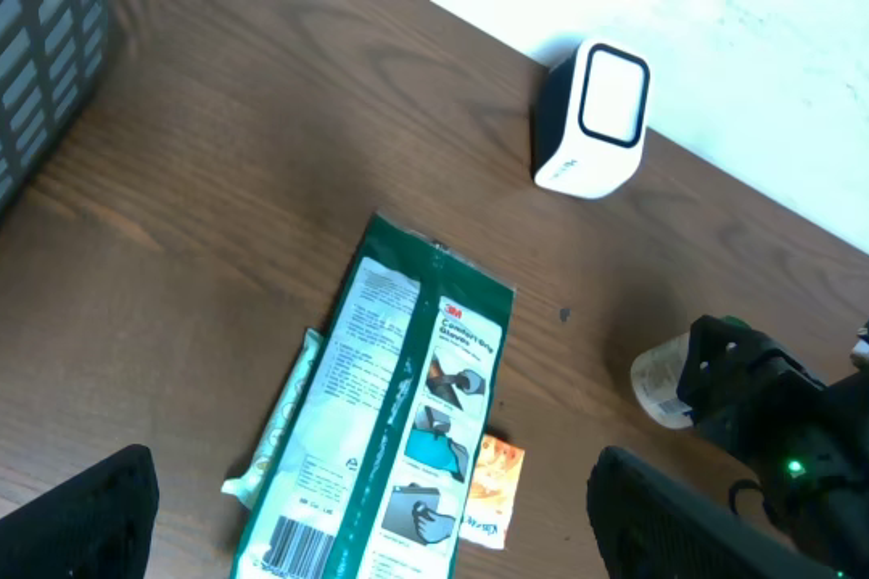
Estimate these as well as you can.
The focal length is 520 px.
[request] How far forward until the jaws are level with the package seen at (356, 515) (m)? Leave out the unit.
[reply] 0.160
